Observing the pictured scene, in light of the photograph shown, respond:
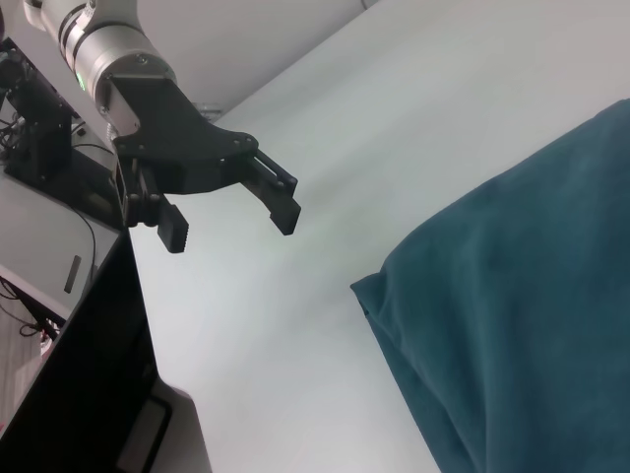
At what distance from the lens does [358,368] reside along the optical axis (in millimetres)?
394

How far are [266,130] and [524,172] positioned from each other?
36.8cm

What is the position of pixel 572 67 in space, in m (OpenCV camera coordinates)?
(0.206, -0.140, 0.494)

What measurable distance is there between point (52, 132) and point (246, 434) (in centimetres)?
127.9

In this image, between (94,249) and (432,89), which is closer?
(432,89)

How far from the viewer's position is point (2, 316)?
2034mm

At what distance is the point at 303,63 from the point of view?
2.646ft

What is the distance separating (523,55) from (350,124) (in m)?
0.179

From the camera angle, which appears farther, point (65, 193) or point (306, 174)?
point (65, 193)

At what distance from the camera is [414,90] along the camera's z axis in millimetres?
609

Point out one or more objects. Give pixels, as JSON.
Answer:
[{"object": "shirt", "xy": [522, 326]}]

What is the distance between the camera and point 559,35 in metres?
0.537

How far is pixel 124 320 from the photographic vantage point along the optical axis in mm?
743

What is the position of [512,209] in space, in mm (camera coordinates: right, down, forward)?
(133, -20, 418)

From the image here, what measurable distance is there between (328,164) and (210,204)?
154 mm

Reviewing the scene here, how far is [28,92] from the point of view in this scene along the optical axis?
1.357 meters

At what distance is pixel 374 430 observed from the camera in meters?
0.354

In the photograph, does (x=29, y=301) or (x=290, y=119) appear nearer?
(x=290, y=119)
